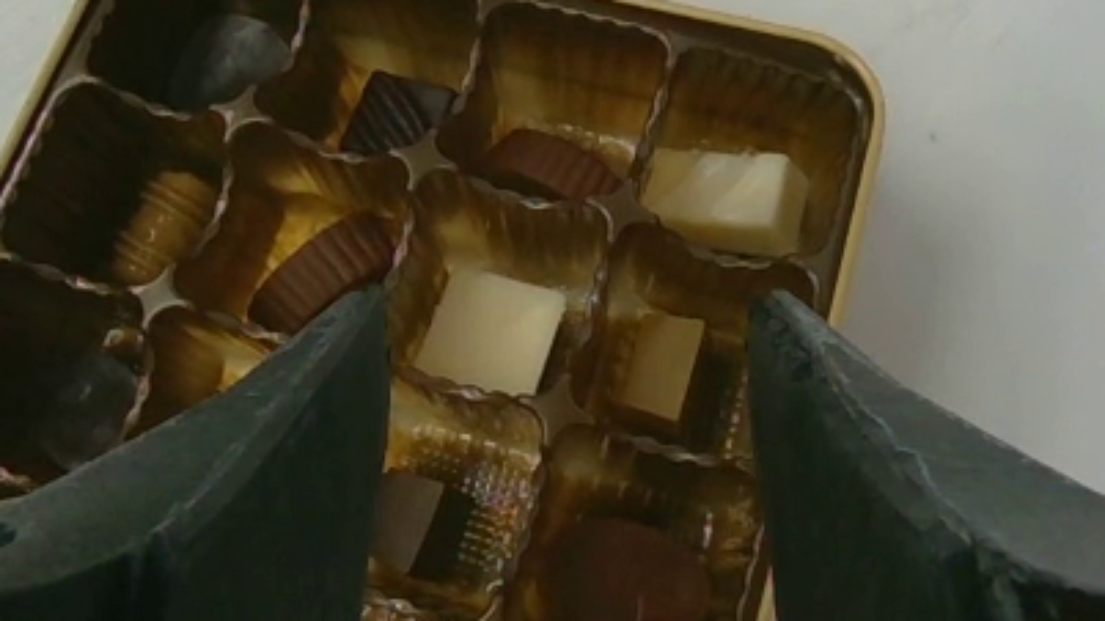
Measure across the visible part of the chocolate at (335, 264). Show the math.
Physical size: about 3.6 cm
Edges: (252, 316), (392, 229)
Apparent size = sqrt((392 - 252)^2 + (316 - 229)^2) = 165 px
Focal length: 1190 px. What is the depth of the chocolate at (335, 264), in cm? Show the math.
Distance from the camera = focal length * physical size / apparent size = 1190 * 3.6 / 165 = 26.0 cm
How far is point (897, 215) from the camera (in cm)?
29.3
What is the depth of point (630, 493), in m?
0.247
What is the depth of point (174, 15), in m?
0.282
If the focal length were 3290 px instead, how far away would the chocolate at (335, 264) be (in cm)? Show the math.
Distance from the camera = focal length * physical size / apparent size = 3290 * 3.6 / 165 = 71.8 cm
